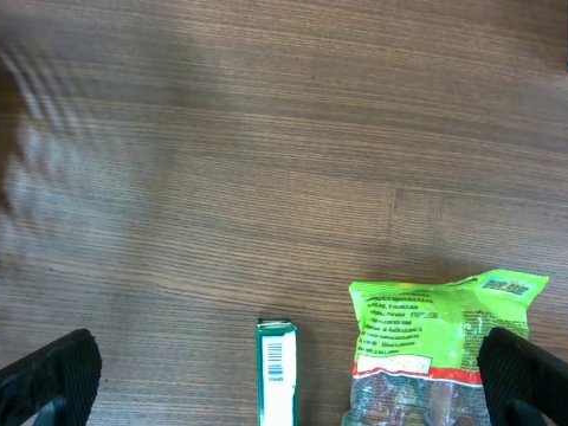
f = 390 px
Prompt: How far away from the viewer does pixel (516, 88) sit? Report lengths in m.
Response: I'd estimate 0.304 m.

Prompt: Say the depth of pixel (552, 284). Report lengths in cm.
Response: It's roughly 28.6 cm from the lens.

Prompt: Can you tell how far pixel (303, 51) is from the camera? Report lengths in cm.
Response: Its depth is about 29.4 cm.

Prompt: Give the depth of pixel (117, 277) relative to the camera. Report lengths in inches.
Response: Maybe 10.3 in.

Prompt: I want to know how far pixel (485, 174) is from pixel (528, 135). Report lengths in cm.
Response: I get 5.1 cm.

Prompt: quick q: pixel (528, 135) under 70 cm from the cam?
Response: Yes.

